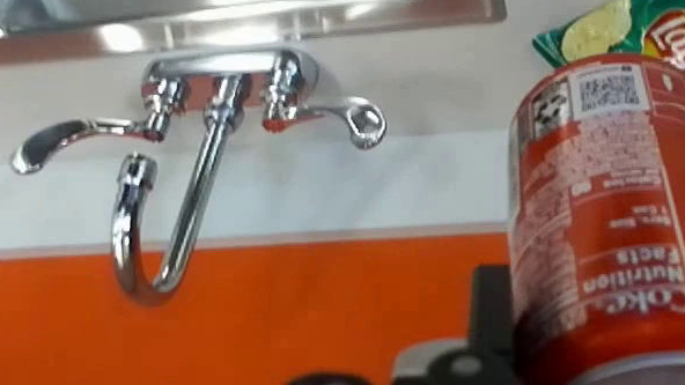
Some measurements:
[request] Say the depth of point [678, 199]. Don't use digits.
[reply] Fifteen centimetres
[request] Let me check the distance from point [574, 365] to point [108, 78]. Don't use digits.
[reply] Seventy-two centimetres
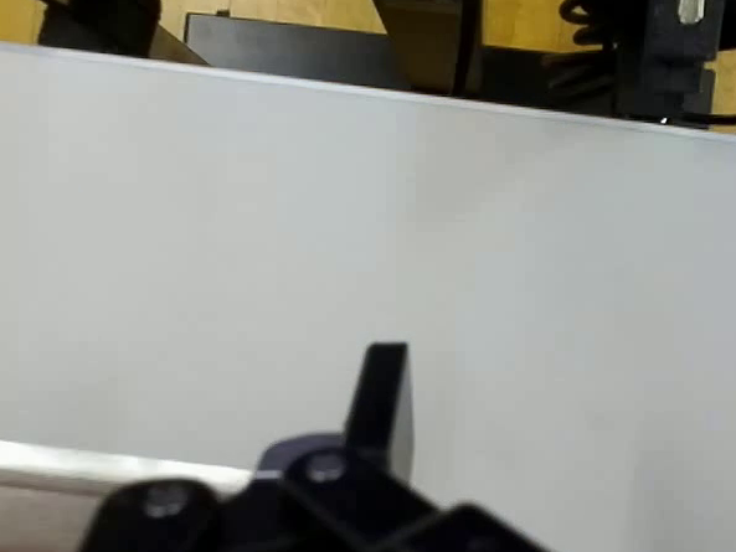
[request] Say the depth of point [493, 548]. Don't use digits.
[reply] Nine centimetres
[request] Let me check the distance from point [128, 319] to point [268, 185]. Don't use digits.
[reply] Six centimetres
